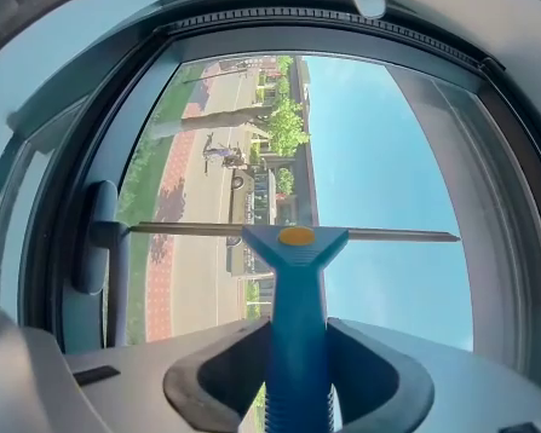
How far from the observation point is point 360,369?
0.06m

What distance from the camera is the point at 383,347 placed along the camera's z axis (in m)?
0.05

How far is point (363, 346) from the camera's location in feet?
0.19

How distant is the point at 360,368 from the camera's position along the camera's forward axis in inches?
2.23

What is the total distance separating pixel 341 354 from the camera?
0.07 meters

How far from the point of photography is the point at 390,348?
5.1cm

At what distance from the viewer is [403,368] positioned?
3.9 cm
